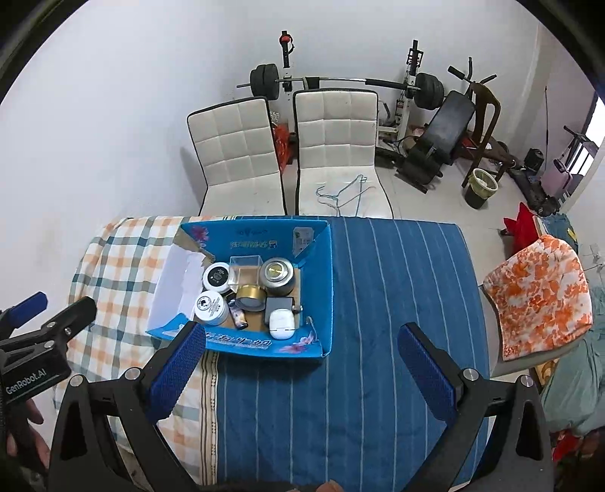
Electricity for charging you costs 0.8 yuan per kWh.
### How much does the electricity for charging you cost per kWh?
0.8 yuan

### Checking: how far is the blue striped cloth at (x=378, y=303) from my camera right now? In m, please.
Around 0.461 m

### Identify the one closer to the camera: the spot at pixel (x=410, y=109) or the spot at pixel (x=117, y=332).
The spot at pixel (x=117, y=332)

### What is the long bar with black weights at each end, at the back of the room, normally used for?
Lifting weights for exercise

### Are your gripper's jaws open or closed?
The gripper's jaws are open.

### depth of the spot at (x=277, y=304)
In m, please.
Around 0.439 m

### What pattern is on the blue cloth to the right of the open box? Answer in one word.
Striped

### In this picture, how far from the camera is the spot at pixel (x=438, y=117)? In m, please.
Around 1.311 m

